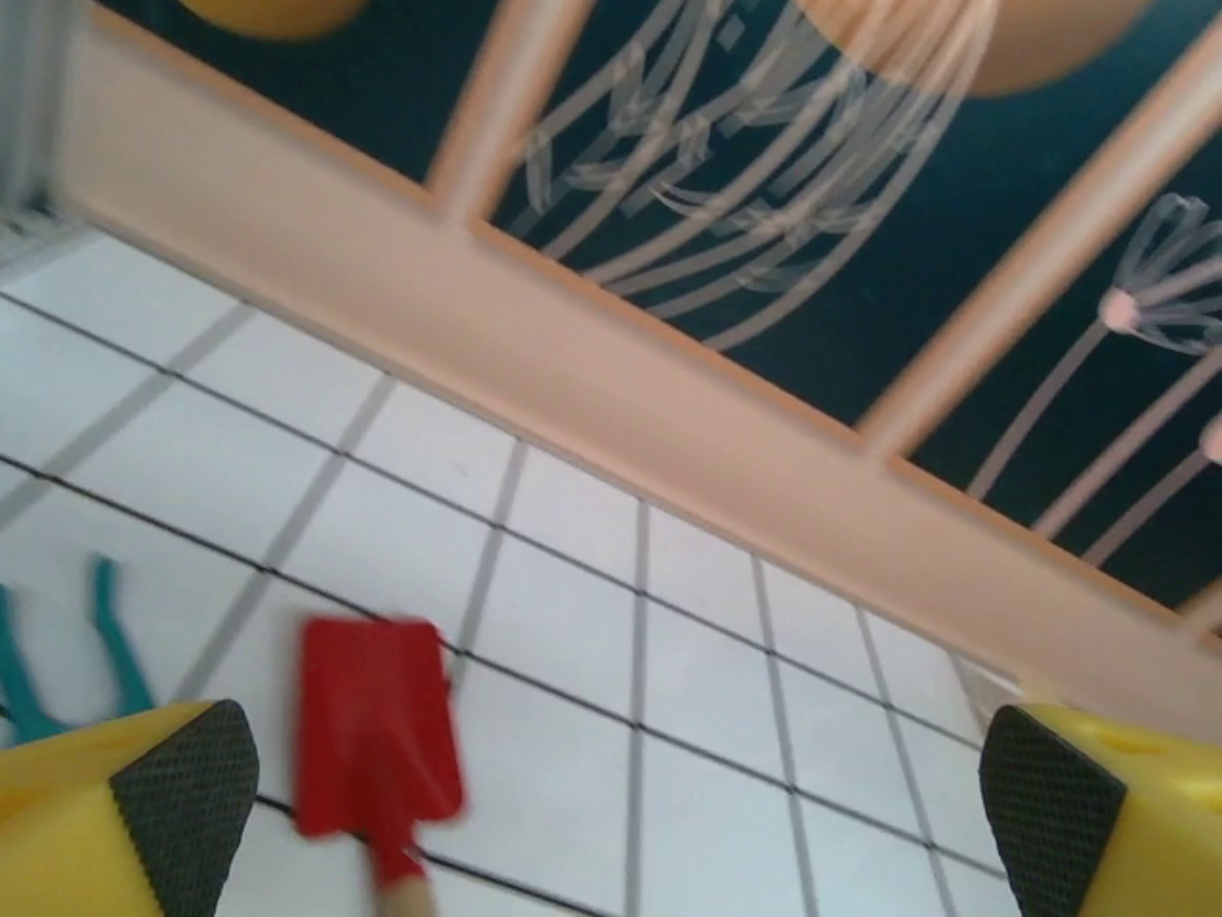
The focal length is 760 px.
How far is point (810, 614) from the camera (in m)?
0.559
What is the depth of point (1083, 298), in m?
0.501
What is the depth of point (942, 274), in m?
0.497
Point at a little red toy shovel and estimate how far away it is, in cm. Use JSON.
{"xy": [377, 751], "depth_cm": 29.9}
